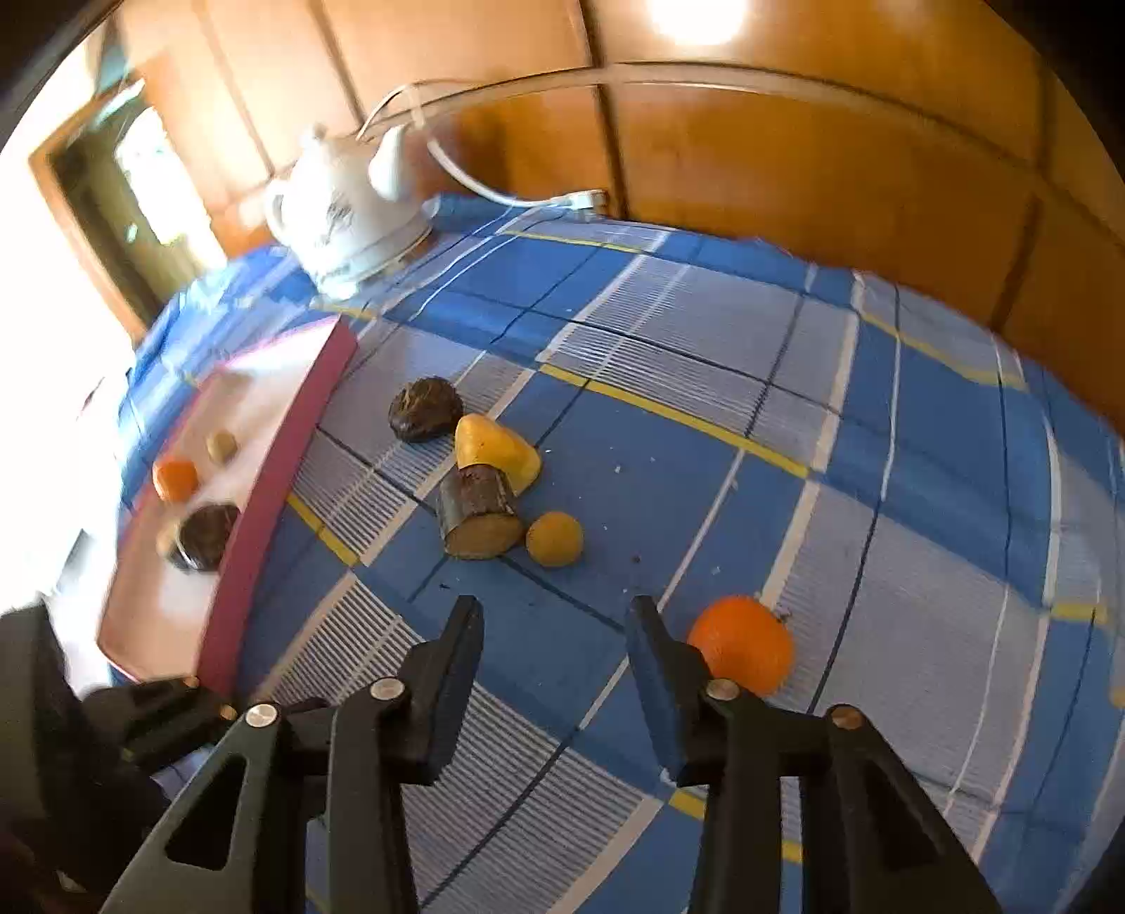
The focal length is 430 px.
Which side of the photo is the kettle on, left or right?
Left.
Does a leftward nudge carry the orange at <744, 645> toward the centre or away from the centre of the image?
Toward the centre.
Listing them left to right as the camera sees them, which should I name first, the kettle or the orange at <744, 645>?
The kettle.
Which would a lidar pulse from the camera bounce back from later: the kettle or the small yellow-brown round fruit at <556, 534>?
The kettle.
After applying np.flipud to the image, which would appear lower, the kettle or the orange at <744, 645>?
The kettle.
